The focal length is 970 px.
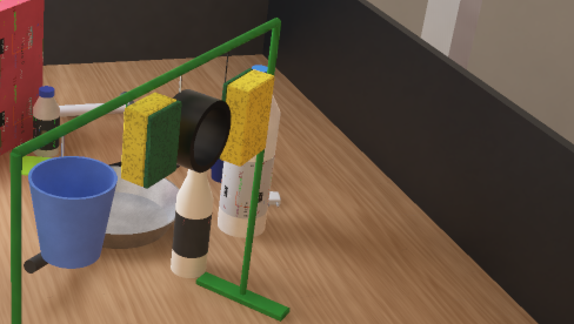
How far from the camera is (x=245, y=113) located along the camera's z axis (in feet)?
4.148

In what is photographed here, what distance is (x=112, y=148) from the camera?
77.53 inches

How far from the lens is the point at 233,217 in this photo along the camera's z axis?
5.625 ft

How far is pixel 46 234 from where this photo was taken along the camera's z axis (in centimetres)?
94.9

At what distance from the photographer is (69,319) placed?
145.9 centimetres

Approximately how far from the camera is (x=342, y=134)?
7.112 feet

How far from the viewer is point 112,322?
4.816 feet

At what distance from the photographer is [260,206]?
67.41 inches

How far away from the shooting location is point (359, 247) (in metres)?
1.755
